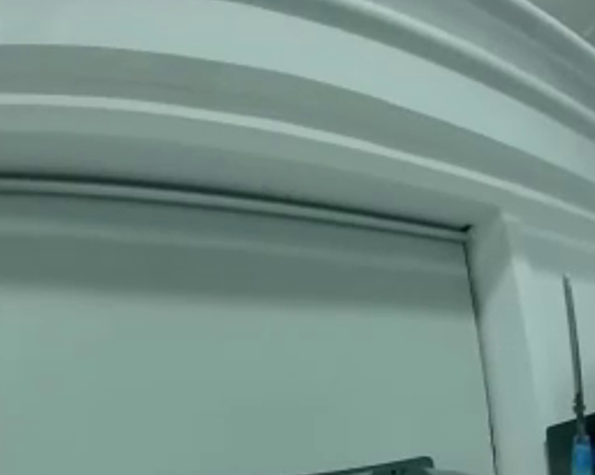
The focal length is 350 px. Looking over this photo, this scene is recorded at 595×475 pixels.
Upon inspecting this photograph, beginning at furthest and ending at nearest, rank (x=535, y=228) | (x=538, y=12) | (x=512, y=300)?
(x=535, y=228) > (x=512, y=300) > (x=538, y=12)

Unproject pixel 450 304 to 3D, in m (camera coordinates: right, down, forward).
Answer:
(0.555, 0.241, 1.182)

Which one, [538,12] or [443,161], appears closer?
[538,12]

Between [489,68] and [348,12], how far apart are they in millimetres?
453

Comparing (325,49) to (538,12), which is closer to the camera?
(538,12)

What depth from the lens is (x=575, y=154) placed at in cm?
136.4

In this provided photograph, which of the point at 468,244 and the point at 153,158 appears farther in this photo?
the point at 468,244

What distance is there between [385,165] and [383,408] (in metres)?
0.781

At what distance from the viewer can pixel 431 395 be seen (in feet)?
3.308

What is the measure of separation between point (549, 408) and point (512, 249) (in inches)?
23.34

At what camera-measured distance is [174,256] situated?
1067 mm

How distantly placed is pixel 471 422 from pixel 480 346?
294mm

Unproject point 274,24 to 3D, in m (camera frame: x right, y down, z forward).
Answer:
(-0.106, -0.708, 1.145)

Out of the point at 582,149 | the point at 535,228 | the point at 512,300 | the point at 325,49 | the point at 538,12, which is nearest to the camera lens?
the point at 538,12

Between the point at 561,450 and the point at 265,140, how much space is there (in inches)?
51.47

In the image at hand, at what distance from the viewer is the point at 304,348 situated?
1012 mm

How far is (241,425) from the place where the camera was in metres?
0.884

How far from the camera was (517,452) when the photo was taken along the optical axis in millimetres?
847

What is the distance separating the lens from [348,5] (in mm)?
839

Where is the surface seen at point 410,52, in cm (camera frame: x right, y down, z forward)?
(28.9, -53.4, 92.0)

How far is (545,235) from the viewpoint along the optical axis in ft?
4.059

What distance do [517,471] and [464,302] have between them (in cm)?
65.5

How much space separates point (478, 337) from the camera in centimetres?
114.3
